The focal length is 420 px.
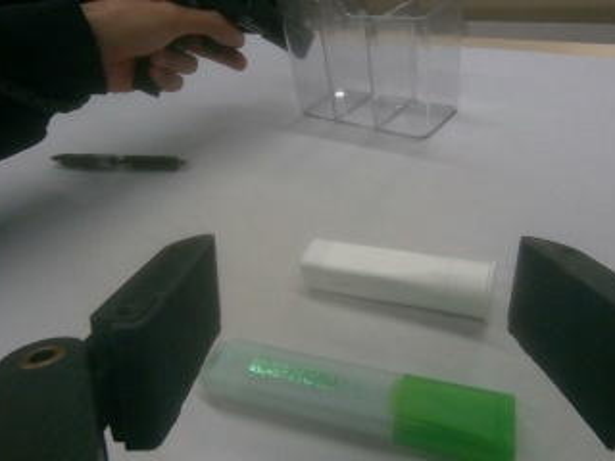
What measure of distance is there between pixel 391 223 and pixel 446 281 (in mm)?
74

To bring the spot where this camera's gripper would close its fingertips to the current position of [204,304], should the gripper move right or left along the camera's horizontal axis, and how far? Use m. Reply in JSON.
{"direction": "left", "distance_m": 0.036}

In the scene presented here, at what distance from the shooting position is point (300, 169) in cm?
31.0

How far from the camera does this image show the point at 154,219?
29.4 cm

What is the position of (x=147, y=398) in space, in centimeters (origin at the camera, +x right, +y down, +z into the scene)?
(-2.6, 2.7, 6.8)

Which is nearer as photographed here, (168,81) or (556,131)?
(556,131)

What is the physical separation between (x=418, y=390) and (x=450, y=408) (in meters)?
0.012

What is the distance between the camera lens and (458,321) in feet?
0.608

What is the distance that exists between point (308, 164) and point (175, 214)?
10.2cm

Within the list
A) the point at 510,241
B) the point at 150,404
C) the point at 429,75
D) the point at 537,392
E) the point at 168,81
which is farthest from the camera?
the point at 168,81

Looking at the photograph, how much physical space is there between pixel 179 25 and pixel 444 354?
294 mm

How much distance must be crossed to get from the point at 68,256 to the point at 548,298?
28.4cm

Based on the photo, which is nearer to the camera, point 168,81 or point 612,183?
point 612,183

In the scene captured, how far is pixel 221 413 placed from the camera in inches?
6.83

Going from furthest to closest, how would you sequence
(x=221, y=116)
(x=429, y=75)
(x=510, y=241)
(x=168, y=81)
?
(x=221, y=116), (x=168, y=81), (x=429, y=75), (x=510, y=241)

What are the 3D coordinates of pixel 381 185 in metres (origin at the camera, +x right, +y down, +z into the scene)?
(0.049, -0.030, 0.276)

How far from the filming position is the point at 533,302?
0.289 feet

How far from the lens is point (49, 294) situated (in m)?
0.252

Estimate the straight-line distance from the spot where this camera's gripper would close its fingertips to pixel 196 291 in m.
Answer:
0.045

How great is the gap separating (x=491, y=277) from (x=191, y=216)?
0.197 m

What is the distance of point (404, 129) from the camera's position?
12.47 inches

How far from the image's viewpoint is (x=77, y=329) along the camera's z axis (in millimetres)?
226

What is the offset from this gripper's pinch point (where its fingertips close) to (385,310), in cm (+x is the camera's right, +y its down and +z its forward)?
(2.3, 3.2, 8.6)

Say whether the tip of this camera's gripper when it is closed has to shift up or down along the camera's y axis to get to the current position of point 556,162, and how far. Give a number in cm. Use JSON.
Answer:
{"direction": "up", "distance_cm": 5.0}

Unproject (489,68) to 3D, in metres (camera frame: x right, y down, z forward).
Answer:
(0.174, -0.155, 0.390)

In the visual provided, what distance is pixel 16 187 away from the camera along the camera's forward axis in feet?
1.208

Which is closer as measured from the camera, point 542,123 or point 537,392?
point 537,392
